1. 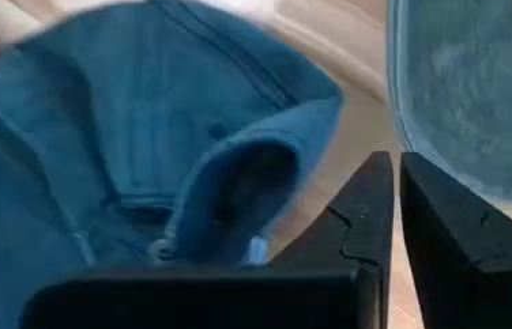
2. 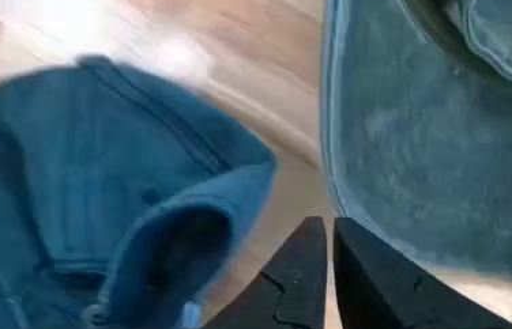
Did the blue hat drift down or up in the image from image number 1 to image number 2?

Down

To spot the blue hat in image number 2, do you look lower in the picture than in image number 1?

Yes

